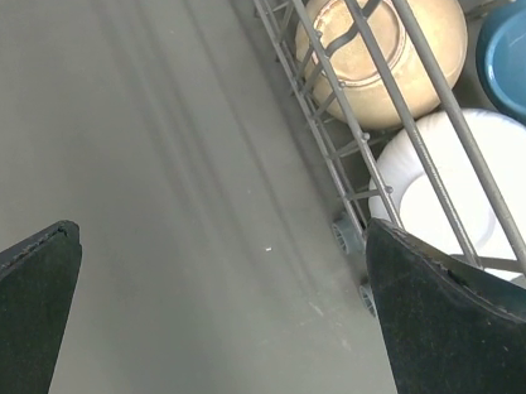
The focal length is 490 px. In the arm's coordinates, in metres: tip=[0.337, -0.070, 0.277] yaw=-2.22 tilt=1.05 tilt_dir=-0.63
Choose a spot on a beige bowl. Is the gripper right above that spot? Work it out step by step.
Beige bowl: pixel (435, 6)
Where the gripper would land: (237, 249)
Gap right in the picture ≈ 0.128 m
Gap up in the picture ≈ 0.145 m
Picture right, in the arm's axes = (cos(yaw), sin(yaw)) = (cos(-2.22), sin(-2.22)) = (-0.605, -0.797)
Picture up, in the arm's axes = (-sin(yaw), cos(yaw)) = (0.797, -0.605)
Move = gap right × picture right + gap up × picture up = 0.128 × (-0.605, -0.797) + 0.145 × (0.797, -0.605) = (0.038, -0.190) m
Goal = tip + move = (0.337, -0.070) + (0.038, -0.190) = (0.375, -0.260) m
Distance to move = √(0.038² + (-0.190)²) = 0.194 m
Lined up (within 0.02 m)? 0.194 ≥ 0.02, so no
